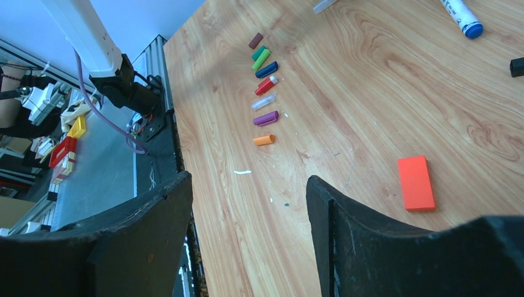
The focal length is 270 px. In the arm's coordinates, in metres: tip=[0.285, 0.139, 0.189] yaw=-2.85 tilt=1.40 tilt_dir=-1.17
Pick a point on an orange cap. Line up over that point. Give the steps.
Orange cap: pixel (262, 140)
Where the gripper would land: (344, 230)
Offset right in the image ≈ -0.097 m
Offset up in the image ≈ 0.137 m
Image right, in the arm's axes = (cos(yaw), sin(yaw)) = (cos(-2.85), sin(-2.85)) = (-0.958, -0.287)
Image up, in the arm's axes = (-sin(yaw), cos(yaw)) = (0.287, -0.958)
Move = offset right × image right + offset up × image up = -0.097 × (-0.958, -0.287) + 0.137 × (0.287, -0.958) = (0.132, -0.103) m
New position = tip + move = (0.285, 0.139) + (0.132, -0.103) = (0.417, 0.036) m
Distance to move = √(0.132² + (-0.103)²) = 0.167 m
Lined up already (within 0.02 m)? 0.167 ≥ 0.02, so no
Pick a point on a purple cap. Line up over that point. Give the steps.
Purple cap: pixel (270, 117)
Where the gripper would land: (344, 230)
Offset right in the image ≈ -0.083 m
Offset up in the image ≈ 0.170 m
Image right, in the arm's axes = (cos(yaw), sin(yaw)) = (cos(-2.85), sin(-2.85)) = (-0.958, -0.287)
Image up, in the arm's axes = (-sin(yaw), cos(yaw)) = (0.287, -0.958)
Move = offset right × image right + offset up × image up = -0.083 × (-0.958, -0.287) + 0.170 × (0.287, -0.958) = (0.128, -0.139) m
New position = tip + move = (0.285, 0.139) + (0.128, -0.139) = (0.413, 0.000) m
Distance to move = √(0.128² + (-0.139)²) = 0.189 m
Lined up already (within 0.02 m)? 0.189 ≥ 0.02, so no
